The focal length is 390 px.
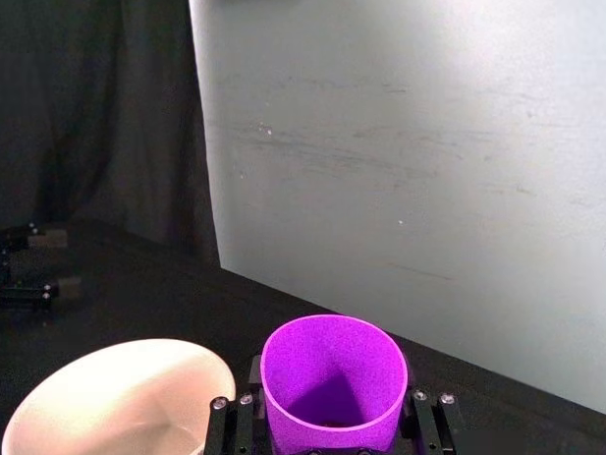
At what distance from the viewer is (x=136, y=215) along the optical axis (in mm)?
914

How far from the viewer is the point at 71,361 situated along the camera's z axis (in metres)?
0.411

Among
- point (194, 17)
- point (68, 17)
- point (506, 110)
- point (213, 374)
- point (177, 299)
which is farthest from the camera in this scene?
point (194, 17)

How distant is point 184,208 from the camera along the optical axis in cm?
91.5

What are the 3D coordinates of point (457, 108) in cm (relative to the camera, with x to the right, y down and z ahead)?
(25.1, -19.4, 62.7)

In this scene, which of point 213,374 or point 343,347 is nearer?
point 343,347

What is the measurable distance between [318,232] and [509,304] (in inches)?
15.40

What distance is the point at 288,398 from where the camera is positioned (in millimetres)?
163

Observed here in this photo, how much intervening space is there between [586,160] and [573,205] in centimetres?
6.8

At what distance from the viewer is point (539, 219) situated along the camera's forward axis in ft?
1.969

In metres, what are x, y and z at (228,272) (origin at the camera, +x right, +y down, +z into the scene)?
(-0.115, 0.070, 0.595)

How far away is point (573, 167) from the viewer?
0.559 meters

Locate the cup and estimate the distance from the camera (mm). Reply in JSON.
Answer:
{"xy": [332, 380], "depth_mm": 167}

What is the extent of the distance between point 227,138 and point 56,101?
355 mm

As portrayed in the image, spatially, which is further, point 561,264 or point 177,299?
point 561,264

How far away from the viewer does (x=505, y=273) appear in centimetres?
65.0

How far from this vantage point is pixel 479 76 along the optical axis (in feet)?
1.961

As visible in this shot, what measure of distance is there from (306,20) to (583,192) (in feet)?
1.847
